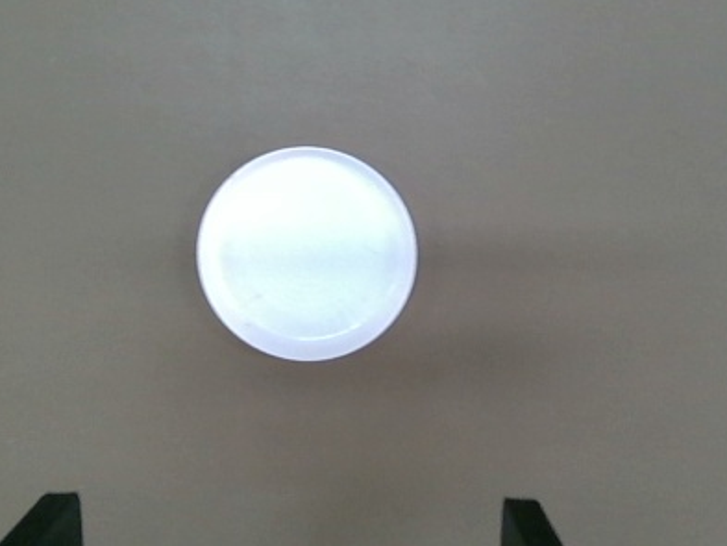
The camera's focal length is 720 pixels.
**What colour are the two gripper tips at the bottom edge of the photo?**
The gripper tips are black.

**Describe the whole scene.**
A plain, round white object that looks like a plate or lid sits on a greyish-brown surface. Two dark gripper tips poke in at the bottom edge, and the rest of the surface is empty apart from soft shadows.

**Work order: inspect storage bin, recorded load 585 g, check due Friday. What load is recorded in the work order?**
585 g

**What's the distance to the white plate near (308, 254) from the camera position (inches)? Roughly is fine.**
24 inches

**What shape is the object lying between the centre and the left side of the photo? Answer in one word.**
Round

